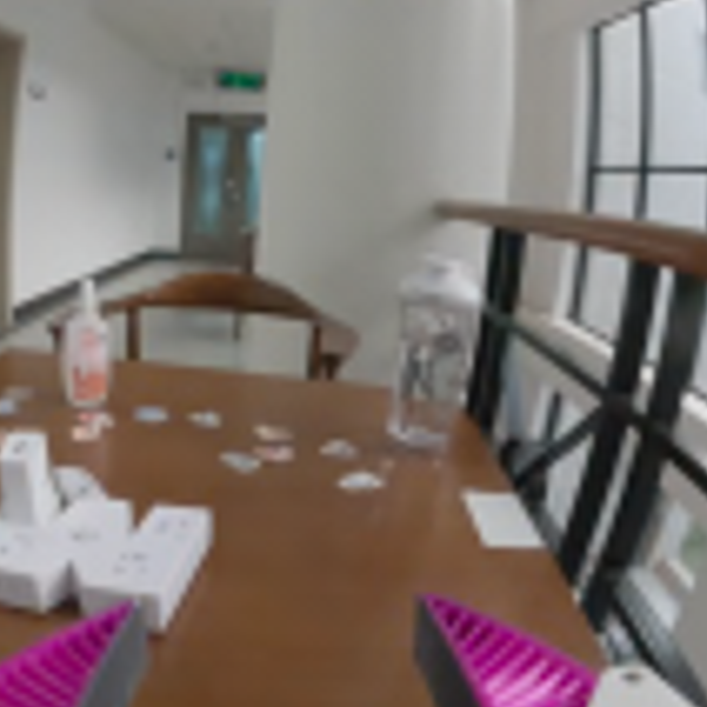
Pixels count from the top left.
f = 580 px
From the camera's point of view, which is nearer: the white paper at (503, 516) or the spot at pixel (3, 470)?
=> The nearer one is the spot at pixel (3, 470).
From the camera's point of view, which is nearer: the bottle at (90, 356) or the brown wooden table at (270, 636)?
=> The nearer one is the brown wooden table.
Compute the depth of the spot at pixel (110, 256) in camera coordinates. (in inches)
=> Somewhere near 219.1 in.
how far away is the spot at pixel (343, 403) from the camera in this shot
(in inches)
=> About 30.0 in from the camera.
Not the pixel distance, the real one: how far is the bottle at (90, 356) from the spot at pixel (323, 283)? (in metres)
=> 1.160 m
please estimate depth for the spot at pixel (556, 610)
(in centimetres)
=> Roughly 38.7 cm.
